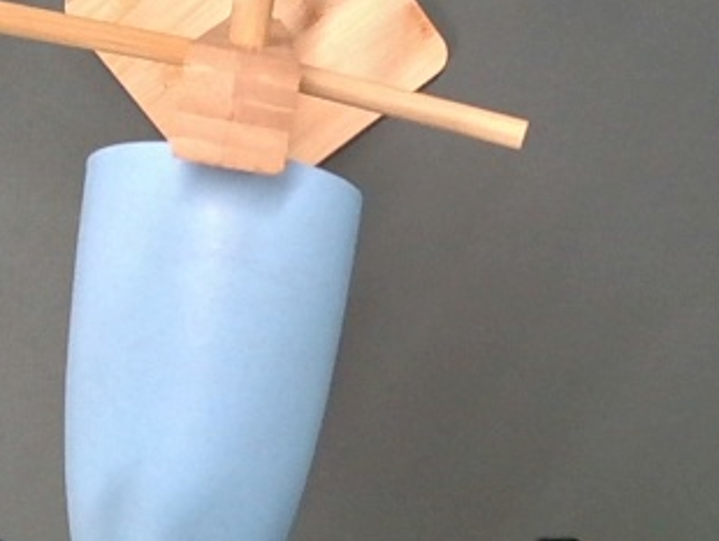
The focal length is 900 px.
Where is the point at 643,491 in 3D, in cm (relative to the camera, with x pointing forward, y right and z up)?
(62.7, 19.4, -15.1)

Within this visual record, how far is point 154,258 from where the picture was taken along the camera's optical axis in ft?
0.721

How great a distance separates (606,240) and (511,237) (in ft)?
0.199

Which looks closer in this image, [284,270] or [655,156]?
[284,270]

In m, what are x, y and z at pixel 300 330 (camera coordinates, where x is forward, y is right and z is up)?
(0.231, -0.015, -0.015)

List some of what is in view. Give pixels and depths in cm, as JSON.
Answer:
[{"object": "light-blue tapered cup", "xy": [207, 368], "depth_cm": 22.0}]

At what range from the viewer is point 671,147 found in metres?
0.557

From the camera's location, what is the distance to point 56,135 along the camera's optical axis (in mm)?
521

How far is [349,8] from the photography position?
0.507 meters

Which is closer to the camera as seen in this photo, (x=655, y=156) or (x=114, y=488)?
(x=114, y=488)

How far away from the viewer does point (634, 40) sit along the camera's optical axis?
1.757 ft

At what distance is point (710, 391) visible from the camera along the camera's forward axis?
1.999 feet

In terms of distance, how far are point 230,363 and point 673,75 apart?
41.5 cm

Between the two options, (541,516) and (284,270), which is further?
(541,516)

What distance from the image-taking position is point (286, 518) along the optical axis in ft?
0.799

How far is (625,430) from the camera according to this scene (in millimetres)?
612

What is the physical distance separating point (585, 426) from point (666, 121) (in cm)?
20.5

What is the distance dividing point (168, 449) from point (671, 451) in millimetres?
482
